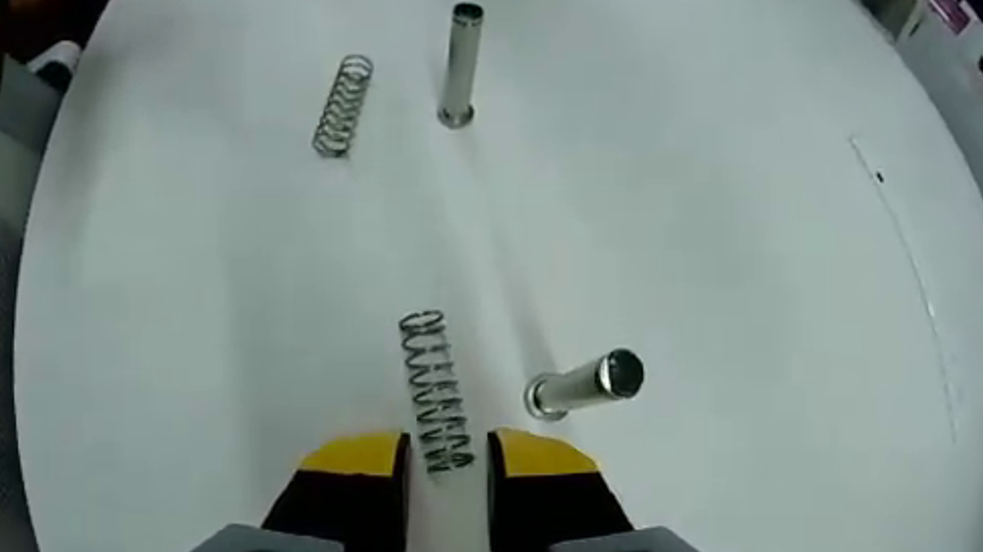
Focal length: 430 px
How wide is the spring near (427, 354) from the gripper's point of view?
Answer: A gripper closing on the spring near (427, 354) needs an opening of about 16 millimeters.
